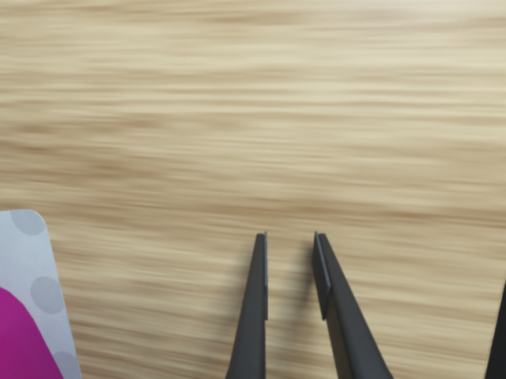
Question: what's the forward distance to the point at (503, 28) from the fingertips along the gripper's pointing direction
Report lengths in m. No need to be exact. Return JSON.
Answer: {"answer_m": 0.02}

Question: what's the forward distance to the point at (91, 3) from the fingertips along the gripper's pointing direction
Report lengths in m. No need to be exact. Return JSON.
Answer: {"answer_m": 0.05}

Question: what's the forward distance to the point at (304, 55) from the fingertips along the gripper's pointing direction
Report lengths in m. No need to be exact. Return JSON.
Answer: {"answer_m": 0.03}

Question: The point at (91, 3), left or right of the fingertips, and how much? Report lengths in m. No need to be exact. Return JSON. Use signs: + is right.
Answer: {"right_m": -0.08}

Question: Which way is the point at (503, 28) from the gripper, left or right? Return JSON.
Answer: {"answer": "right"}

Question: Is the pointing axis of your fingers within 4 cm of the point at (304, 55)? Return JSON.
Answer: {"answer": false}

